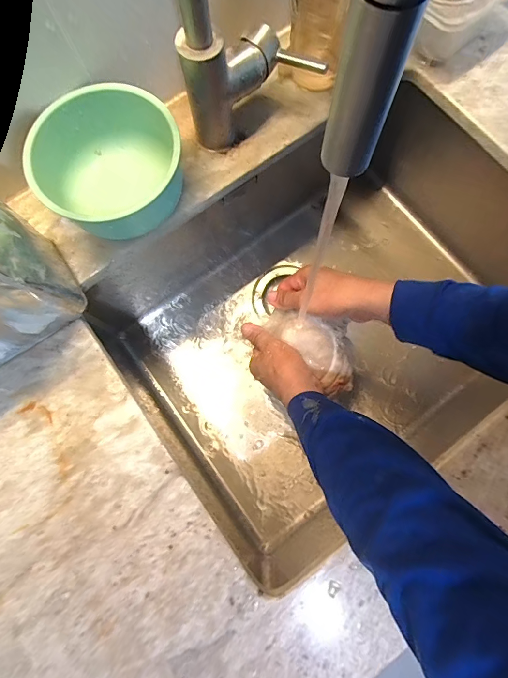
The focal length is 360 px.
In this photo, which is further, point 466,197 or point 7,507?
point 466,197

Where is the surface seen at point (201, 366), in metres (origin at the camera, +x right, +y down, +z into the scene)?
(-0.093, 0.048, 0.644)

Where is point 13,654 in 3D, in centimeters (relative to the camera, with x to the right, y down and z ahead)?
(-21.0, 27.5, 31.8)

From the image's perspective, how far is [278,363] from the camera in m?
0.440

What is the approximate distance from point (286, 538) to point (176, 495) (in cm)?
25.6

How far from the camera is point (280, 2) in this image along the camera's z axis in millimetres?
435

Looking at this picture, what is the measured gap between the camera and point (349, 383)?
1.669 feet

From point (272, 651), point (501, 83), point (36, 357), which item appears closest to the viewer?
point (272, 651)

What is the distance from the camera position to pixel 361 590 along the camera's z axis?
32.6 cm

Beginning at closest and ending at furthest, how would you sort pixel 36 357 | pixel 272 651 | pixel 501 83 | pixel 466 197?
pixel 272 651 < pixel 36 357 < pixel 501 83 < pixel 466 197

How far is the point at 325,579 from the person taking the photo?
33.0 cm

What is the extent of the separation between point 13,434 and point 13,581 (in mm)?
131

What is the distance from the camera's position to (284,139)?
1.431 ft

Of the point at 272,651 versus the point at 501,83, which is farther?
the point at 501,83

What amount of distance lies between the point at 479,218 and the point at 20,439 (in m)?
0.651

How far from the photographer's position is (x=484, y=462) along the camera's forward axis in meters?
0.344

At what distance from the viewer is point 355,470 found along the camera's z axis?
0.314 metres

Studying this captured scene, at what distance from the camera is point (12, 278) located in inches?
11.15

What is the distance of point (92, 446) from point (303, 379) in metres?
0.236

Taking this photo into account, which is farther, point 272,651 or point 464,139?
point 464,139

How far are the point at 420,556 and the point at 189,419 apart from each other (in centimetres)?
40.1

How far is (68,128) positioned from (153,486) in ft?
1.251

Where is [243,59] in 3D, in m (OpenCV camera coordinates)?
(-0.011, -0.286, 0.373)
